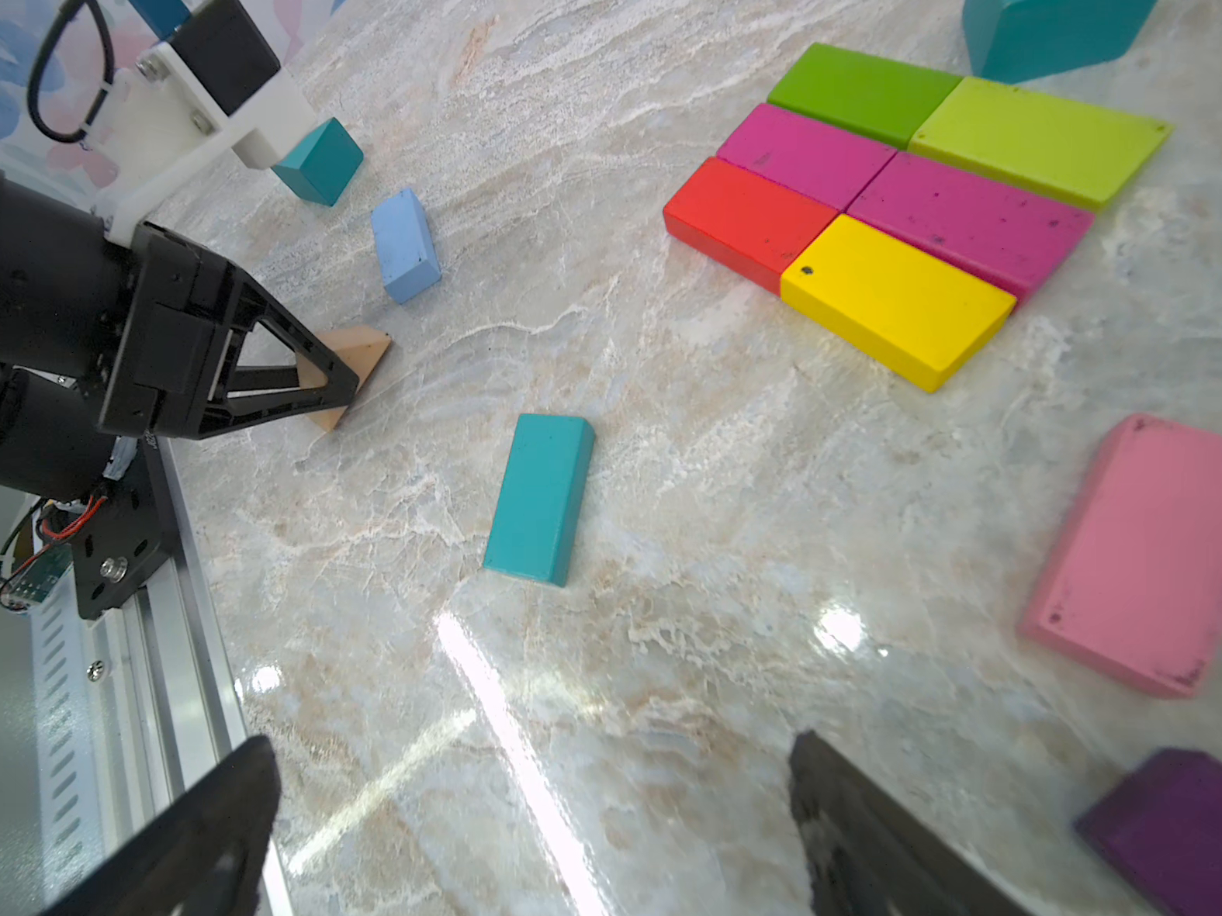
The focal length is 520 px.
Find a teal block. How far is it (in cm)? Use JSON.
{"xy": [535, 521], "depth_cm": 19.4}
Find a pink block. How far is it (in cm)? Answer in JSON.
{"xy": [794, 150], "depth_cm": 20.4}
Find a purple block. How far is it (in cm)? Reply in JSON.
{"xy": [990, 227], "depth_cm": 16.7}
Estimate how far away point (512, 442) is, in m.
0.228
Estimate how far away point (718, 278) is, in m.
0.216
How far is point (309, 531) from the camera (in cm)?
25.7
